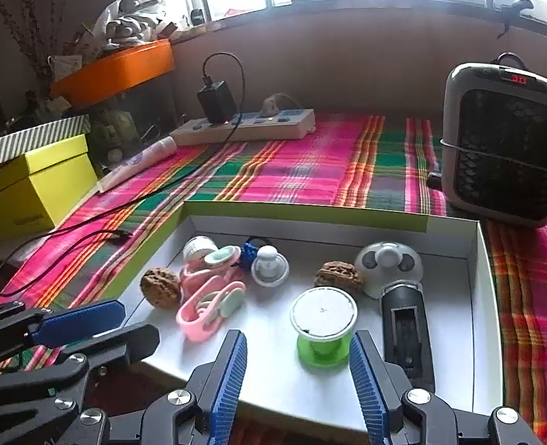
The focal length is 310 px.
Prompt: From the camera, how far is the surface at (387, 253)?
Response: ~18.0 centimetres

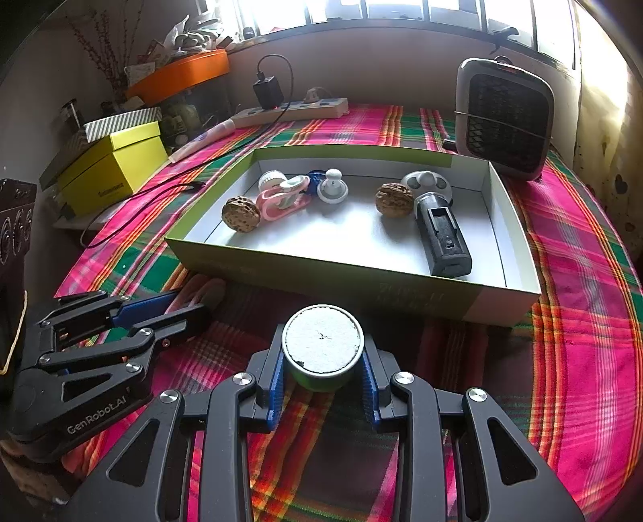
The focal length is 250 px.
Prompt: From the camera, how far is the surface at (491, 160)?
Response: ~20.7 centimetres

